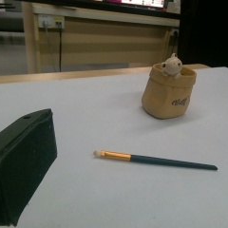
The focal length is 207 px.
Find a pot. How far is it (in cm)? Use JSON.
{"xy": [167, 90], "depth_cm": 32.2}
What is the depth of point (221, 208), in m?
0.205
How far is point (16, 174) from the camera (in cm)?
6.4
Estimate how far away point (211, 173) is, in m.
0.248
